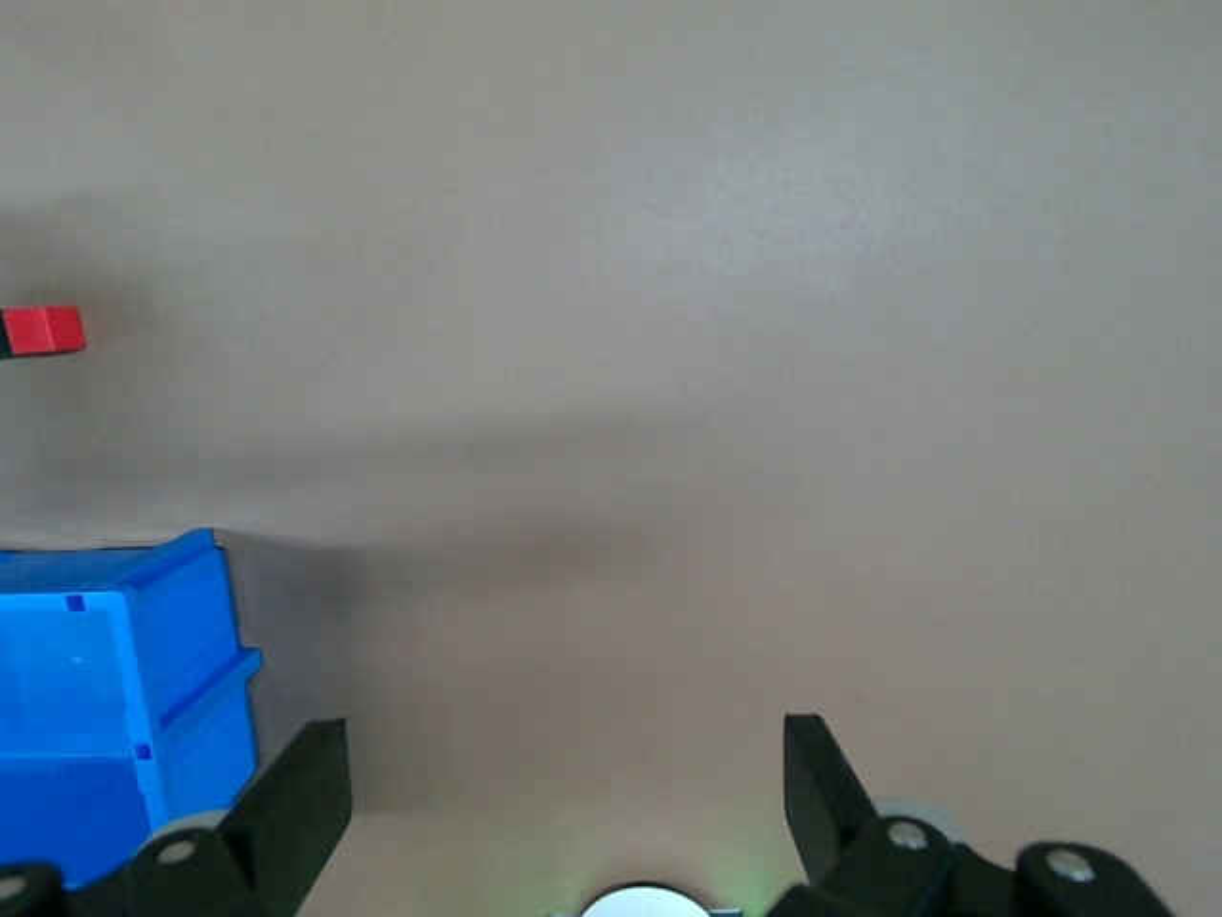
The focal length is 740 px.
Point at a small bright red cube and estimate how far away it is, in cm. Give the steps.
Pixel: (41, 329)
Edge pixels: (41, 306), (46, 353)
Size in the image = √((46 − 41)² + (353 − 306)²) = 47 px
True size ≈ 3.7 cm
Distance = focal length × true size ÷ size in the image = 740 × 3.7 ÷ 47 = 58.3 cm
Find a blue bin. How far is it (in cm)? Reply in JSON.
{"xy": [125, 667], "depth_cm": 51.9}
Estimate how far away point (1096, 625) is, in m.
0.61
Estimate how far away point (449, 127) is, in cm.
56.5
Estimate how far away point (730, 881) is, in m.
0.69
